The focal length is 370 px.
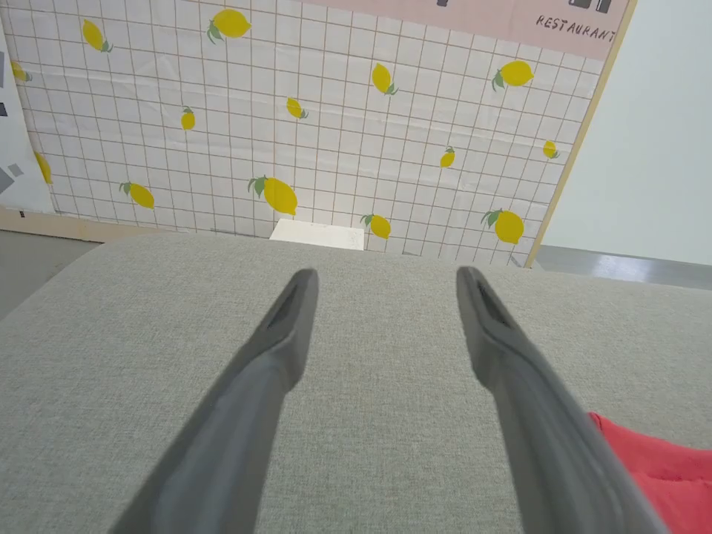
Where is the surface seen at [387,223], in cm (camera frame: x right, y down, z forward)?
(8.2, -11.5, 93.8)

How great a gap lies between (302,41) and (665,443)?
32.40 inches

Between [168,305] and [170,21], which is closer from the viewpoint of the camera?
[168,305]

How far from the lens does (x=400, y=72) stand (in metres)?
0.746

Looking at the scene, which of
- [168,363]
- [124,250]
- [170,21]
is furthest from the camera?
[170,21]

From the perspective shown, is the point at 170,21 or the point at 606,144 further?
the point at 606,144

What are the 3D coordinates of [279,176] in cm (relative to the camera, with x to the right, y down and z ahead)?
(-18.7, -22.1, 88.1)

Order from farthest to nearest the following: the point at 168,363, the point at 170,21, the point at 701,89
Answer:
the point at 701,89
the point at 170,21
the point at 168,363

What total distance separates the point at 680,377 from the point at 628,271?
3.698 ft

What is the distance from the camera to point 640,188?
1.035 metres

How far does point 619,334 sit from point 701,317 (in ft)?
0.492

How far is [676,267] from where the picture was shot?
1187 mm

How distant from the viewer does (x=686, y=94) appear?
887 mm

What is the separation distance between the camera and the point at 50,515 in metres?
0.172

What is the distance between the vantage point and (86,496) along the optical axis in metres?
0.181

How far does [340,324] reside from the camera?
0.997ft

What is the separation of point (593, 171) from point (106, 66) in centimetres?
126.8

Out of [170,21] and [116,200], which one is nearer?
[170,21]

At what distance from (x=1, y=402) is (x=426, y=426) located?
0.264 metres

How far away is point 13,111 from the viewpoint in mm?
808

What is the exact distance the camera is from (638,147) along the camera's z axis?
0.970m

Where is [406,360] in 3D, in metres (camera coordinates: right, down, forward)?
(0.039, 0.070, 0.276)

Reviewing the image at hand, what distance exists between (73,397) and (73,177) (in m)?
0.905
